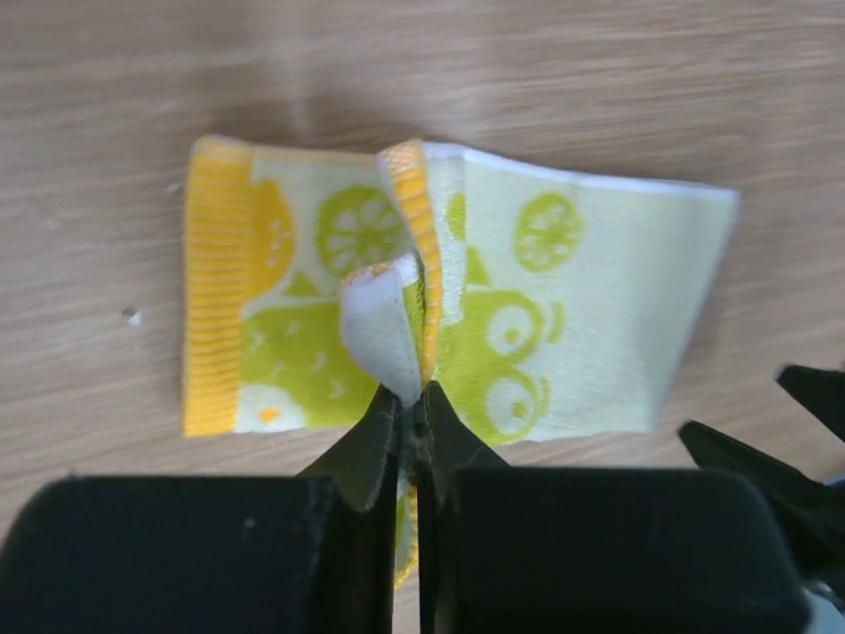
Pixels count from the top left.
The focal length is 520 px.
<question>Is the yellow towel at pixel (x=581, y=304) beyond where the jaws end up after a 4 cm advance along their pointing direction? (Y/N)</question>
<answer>Y</answer>
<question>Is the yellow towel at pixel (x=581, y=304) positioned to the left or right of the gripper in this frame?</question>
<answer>right</answer>
